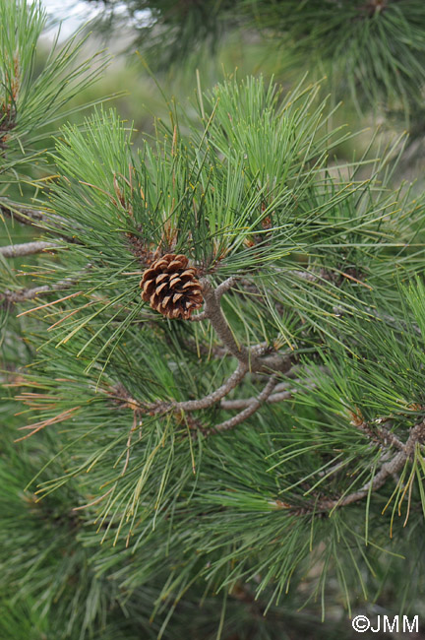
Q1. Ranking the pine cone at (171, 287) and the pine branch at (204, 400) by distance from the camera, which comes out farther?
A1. The pine branch.

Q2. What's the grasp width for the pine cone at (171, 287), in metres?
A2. About 0.055 metres.

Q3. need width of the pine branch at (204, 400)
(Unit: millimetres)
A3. About 11 millimetres.

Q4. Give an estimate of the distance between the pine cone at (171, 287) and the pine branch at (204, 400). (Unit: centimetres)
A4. About 18.5 centimetres.

